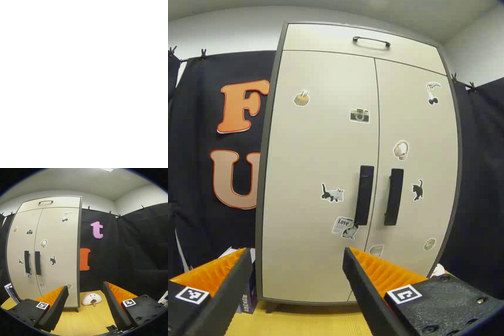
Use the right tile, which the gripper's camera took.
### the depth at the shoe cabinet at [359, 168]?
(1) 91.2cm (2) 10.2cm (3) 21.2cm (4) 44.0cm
4

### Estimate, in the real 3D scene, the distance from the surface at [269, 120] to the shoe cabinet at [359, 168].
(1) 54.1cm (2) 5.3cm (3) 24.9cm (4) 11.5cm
3

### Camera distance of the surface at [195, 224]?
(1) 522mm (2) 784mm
2

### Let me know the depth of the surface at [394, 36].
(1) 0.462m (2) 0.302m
1

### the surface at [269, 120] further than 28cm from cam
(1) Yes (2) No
1

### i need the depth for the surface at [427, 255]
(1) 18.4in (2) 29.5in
1

